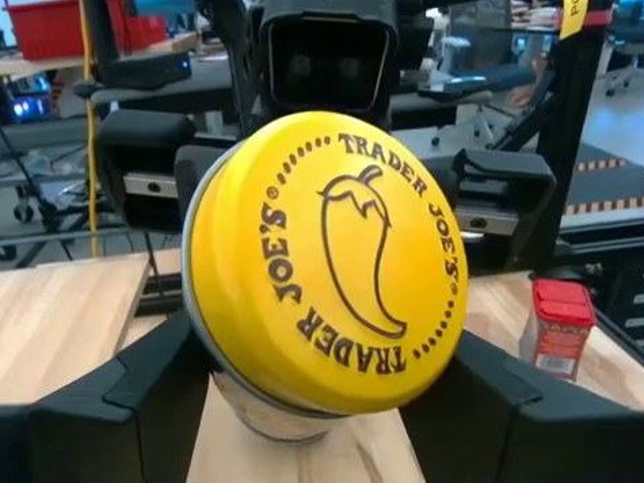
1. how far away is the lid at x=324, y=261 from the camera in this shot
Reply in plain English.
Its depth is about 2.7 inches.
2. Determine, in the wrist camera frame, whether the TCP must shift up or down to point straight at the lid at x=324, y=261. Reply in plain English.
Should be up.
